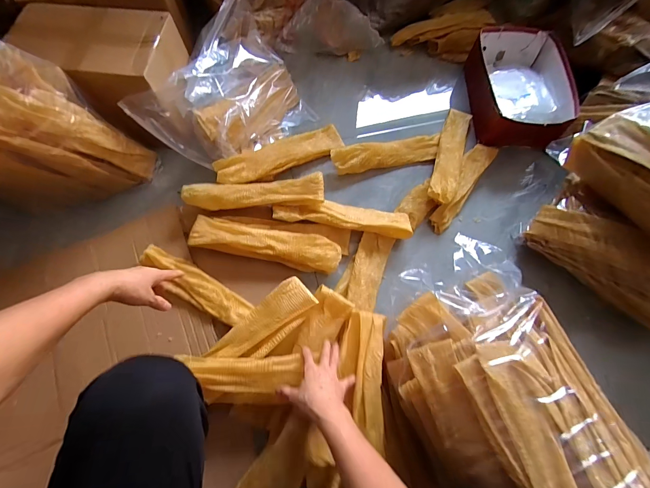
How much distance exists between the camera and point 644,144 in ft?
1.876

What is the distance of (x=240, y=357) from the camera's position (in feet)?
1.962

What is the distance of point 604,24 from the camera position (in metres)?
0.804

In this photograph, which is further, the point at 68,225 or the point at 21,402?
the point at 68,225

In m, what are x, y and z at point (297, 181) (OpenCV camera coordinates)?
(-0.066, -0.149, 0.744)

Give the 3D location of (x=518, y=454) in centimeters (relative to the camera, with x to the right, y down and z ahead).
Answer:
(25.8, 28.0, 41.7)

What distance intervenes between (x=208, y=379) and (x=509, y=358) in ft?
1.646

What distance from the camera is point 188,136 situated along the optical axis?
78.5cm

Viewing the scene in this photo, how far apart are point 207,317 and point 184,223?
0.238 meters

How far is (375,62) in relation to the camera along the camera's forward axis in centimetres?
97.0

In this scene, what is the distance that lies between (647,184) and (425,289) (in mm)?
432

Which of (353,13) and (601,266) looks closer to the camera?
(601,266)

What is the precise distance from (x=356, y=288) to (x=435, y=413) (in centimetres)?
28.3

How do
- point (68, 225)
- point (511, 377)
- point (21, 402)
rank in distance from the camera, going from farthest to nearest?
point (68, 225) → point (21, 402) → point (511, 377)

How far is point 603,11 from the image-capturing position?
0.799m

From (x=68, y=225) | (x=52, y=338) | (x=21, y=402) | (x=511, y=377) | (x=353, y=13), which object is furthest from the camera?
(x=353, y=13)

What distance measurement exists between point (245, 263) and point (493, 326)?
0.541 m

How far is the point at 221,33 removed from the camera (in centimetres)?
79.2

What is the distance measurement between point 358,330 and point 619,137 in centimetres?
63.7

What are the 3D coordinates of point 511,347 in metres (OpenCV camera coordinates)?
(0.282, 0.157, 0.473)

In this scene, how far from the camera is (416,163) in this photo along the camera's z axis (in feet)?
2.783

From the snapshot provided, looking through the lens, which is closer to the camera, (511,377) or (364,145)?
(511,377)

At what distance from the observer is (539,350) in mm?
473
